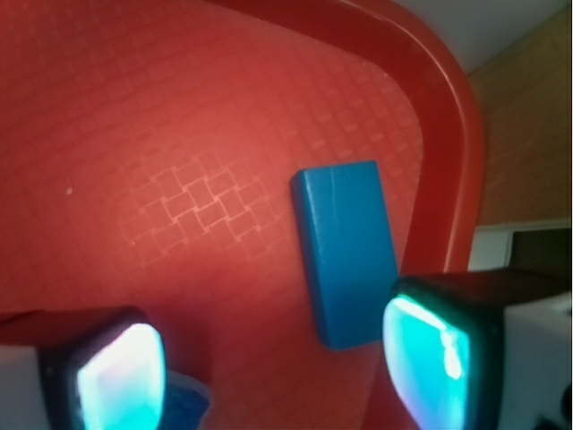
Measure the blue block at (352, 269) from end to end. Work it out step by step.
Physical span ≈ 6.0 cm
Edge pixels: (334, 166), (365, 343)
Apparent span = √((365 - 334)² + (343 - 166)²) = 180 px
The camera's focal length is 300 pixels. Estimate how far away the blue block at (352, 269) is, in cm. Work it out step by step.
Depth = focal length × physical span / apparent span = 300 × 6.0 / 180 = 10.0 cm
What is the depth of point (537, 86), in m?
0.094
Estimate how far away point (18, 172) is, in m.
0.096
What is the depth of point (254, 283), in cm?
10.7
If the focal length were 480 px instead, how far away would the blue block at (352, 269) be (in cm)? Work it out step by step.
Depth = focal length × physical span / apparent span = 480 × 6.0 / 180 = 16.0 cm
